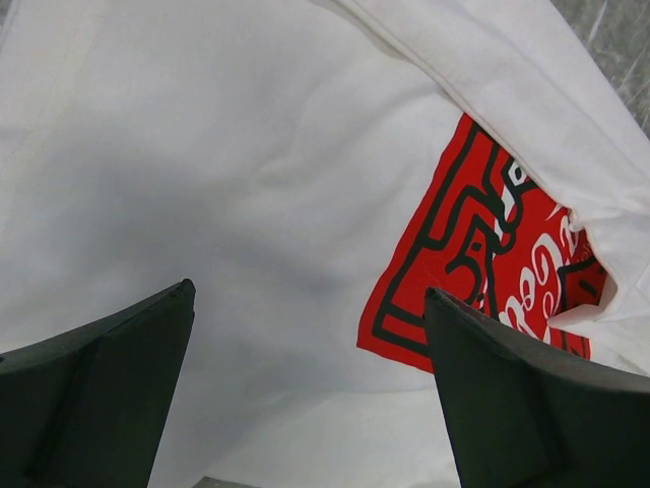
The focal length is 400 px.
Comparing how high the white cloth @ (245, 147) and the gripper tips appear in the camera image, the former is higher.
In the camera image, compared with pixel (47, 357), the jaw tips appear higher.
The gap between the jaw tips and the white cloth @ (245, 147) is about 0.085 metres.
